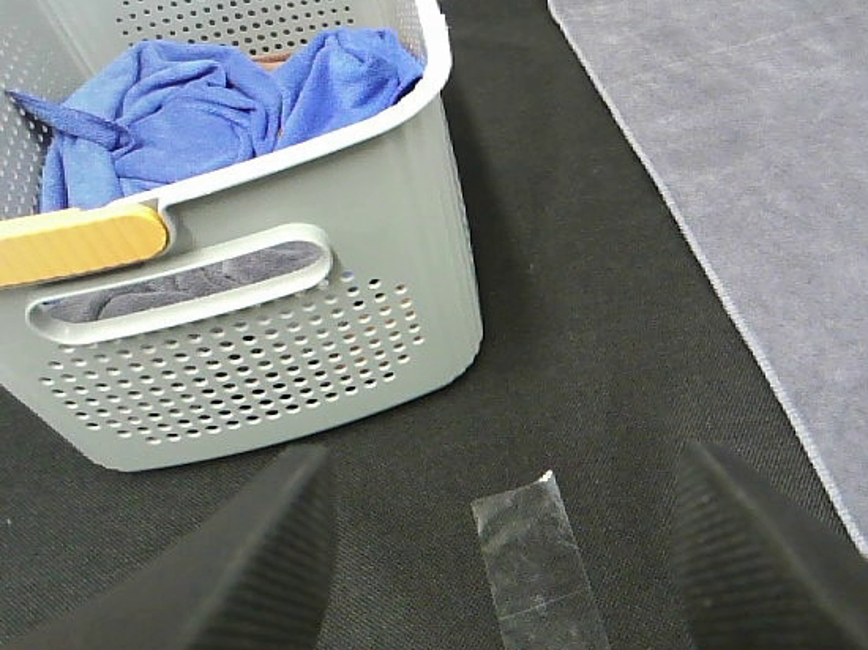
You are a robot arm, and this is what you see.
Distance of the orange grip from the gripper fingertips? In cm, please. 22.5
